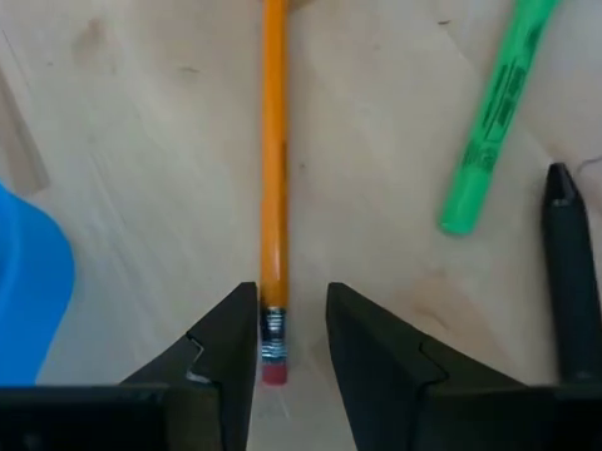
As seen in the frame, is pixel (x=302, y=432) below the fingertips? Yes.
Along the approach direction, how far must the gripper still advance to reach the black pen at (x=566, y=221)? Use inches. 0.2 inches.
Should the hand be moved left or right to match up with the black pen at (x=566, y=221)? Right.
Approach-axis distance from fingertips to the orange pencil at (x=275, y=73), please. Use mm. 41 millimetres.
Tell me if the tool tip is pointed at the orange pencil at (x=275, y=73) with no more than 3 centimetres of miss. No.
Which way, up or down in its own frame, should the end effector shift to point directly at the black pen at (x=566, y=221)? Up.
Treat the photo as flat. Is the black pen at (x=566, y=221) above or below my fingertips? Above.
